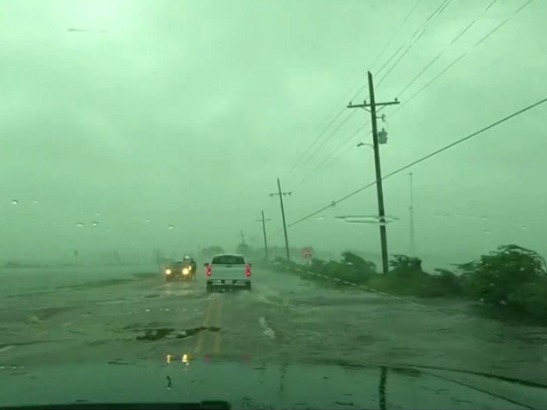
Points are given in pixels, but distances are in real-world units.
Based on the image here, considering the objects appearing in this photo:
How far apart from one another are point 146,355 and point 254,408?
4.10 meters

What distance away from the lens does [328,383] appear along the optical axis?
6983mm

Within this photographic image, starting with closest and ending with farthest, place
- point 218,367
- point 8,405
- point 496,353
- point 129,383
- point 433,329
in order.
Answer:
point 8,405, point 129,383, point 218,367, point 496,353, point 433,329

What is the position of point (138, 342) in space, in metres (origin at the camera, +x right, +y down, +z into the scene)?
(-1.94, 1.98, 11.41)

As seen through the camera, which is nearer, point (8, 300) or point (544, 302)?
point (544, 302)

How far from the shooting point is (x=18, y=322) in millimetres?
14037

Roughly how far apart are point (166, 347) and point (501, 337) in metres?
5.55

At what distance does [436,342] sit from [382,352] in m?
1.68

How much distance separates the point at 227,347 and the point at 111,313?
693 cm

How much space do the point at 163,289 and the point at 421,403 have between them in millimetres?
23877

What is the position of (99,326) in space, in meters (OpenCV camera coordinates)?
(-3.08, 2.16, 14.01)

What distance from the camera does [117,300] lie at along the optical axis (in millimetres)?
21824

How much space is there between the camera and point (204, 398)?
239 inches

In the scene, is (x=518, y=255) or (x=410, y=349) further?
(x=518, y=255)

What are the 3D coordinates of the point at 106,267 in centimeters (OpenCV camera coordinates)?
(-289, 108, 1374)

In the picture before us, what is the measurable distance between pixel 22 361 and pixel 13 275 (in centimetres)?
1720

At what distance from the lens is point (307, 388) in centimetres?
675

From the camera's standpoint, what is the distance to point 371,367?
838 centimetres

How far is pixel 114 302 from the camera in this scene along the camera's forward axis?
2095cm

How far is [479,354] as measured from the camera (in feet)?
35.2

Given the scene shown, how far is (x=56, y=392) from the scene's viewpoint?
6.35m

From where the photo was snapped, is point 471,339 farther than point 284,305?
No

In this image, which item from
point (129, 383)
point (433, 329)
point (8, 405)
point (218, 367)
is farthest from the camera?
point (433, 329)
